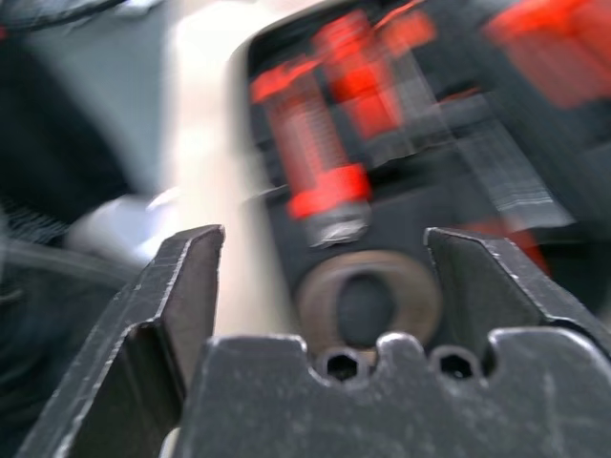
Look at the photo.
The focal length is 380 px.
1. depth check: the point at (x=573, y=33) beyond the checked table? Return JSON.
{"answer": null}
2. Say the depth of the point at (x=335, y=35). Give it in m. Return JSON.
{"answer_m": 0.263}
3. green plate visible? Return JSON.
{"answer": false}
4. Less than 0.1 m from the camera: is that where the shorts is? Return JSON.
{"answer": null}
5. I want the one farther from the camera, the tape roll or the point at (x=414, y=111). Return JSON.
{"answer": "point at (x=414, y=111)"}
